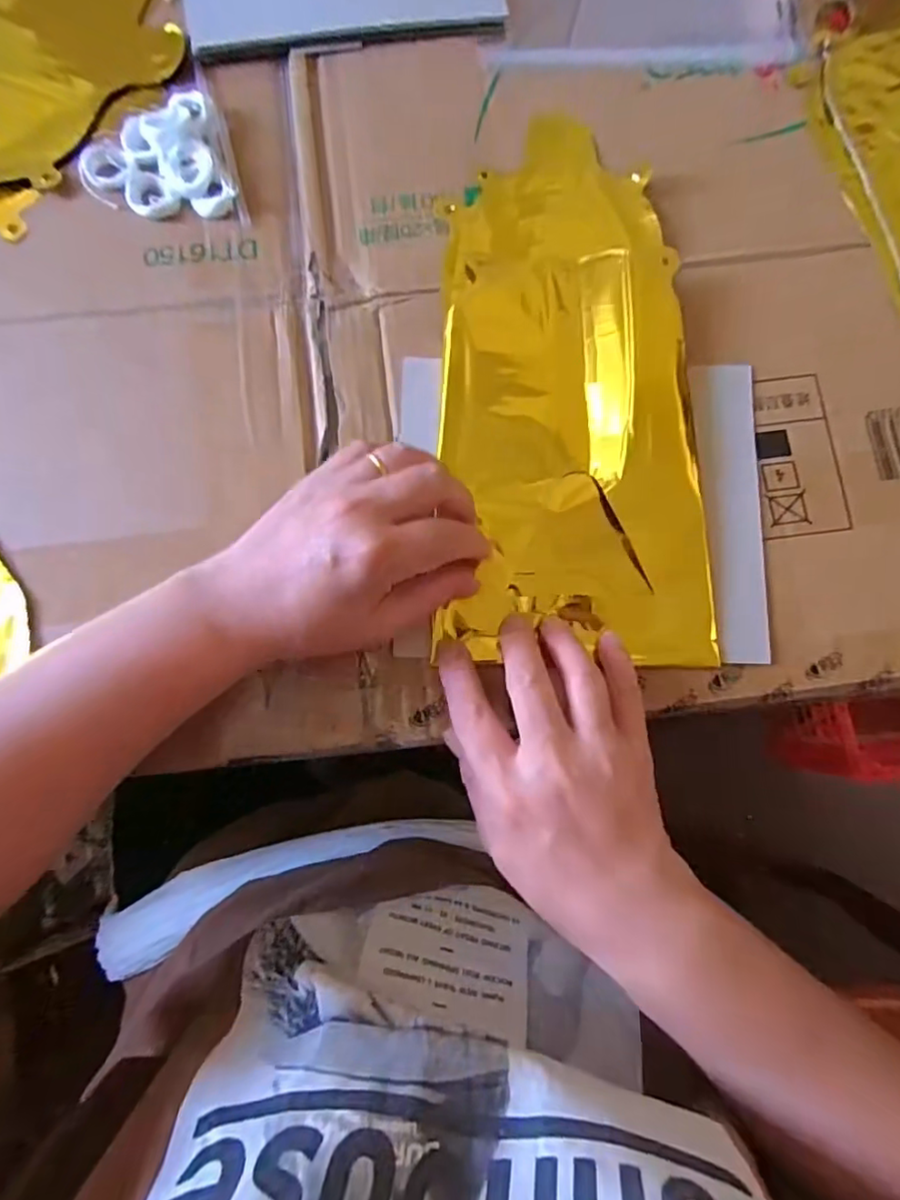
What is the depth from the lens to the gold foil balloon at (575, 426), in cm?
32.4
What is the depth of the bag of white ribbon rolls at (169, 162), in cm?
34.6
